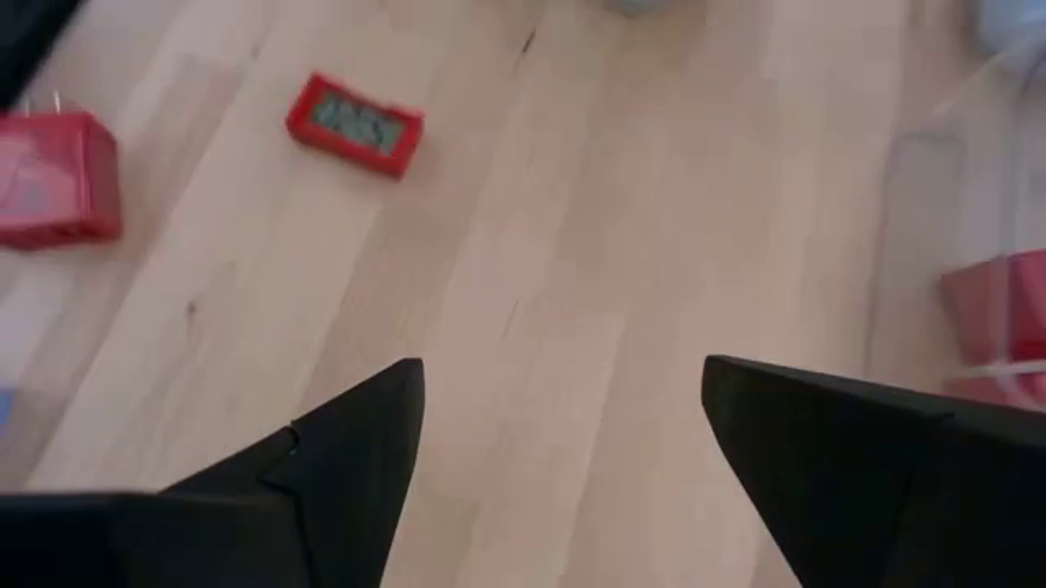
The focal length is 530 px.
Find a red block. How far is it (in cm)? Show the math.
Pixel: (59, 187)
Endpoints: (53, 113), (61, 243)
Apparent span = sqrt((61 - 53)^2 + (243 - 113)^2) = 130 px
True span: about 5.9 cm
Distance = focal length * true span / apparent span = 530 * 5.9 / 130 = 24.1 cm
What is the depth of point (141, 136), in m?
0.27
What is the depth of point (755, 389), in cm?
8.8
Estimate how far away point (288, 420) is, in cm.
24.7
